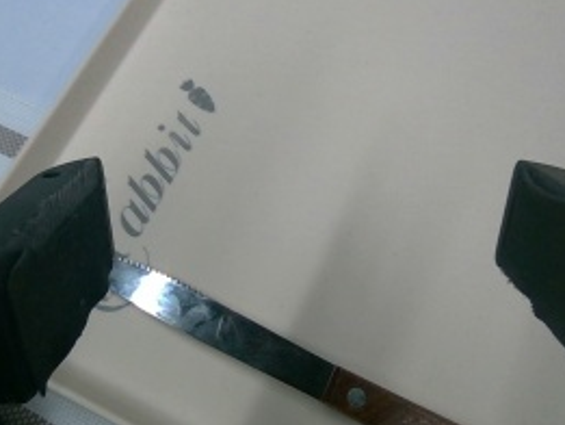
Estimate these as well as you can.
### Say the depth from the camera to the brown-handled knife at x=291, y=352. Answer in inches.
6.7

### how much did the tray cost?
i can't tell the price of the tray from the photo.

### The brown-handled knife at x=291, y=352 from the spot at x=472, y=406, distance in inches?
2.5

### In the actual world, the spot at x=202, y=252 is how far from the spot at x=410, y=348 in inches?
3.3

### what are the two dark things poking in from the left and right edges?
they look like the black fingers of a gripper.

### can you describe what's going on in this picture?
a knife with a shiny serrated blade and a brown handle is lying on a cream-colored tray with dark script lettering on it. two black gripper fingers reach in from the left and right sides. a bit of a light blue and white surface shows beyond the tray at the upper left.

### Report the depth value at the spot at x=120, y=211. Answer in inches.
7.4

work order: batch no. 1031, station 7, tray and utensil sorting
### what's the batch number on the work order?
the batch number is 1031.

